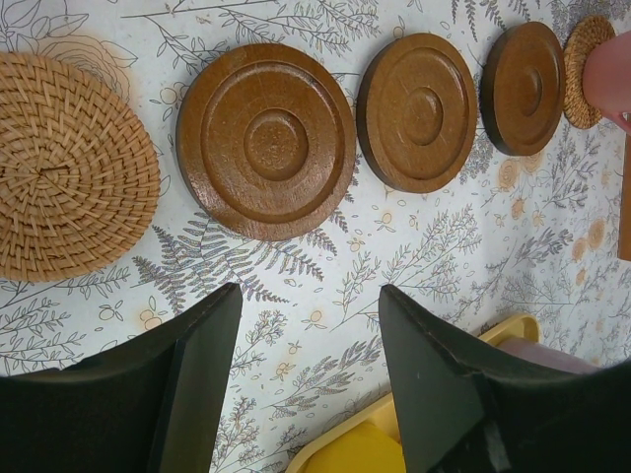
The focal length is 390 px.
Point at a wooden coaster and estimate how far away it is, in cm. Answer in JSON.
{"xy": [266, 130], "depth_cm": 21.9}
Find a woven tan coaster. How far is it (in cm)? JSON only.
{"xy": [80, 172], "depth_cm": 17.5}
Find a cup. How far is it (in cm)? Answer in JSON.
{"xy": [607, 64], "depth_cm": 34.9}
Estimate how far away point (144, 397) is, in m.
0.068
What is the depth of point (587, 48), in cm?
36.8
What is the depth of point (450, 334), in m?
0.093
